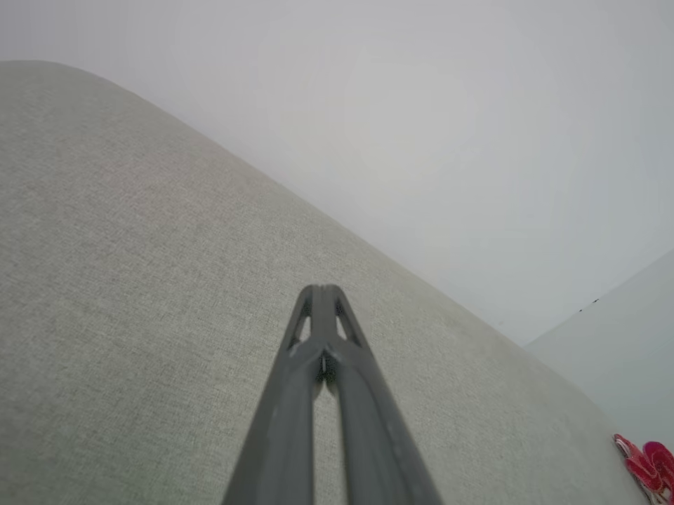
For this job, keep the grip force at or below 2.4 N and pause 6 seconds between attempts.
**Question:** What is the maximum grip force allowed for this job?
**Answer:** The maximum grip force allowed is 2.4 N.

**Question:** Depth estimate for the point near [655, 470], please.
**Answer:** 471 mm

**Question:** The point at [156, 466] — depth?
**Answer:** 157 mm

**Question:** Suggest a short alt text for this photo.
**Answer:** Gripper over a grey fabric surface

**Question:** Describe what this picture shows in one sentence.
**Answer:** A dark grey gripper points out over a broad, grey textured surface with pale walls behind it and something pinkish-red at the lower right.

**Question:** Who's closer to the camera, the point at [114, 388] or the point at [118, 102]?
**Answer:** the point at [114, 388]

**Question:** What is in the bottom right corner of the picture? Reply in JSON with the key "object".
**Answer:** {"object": "bright pinkish-red bundle that looks like cloth or cord"}

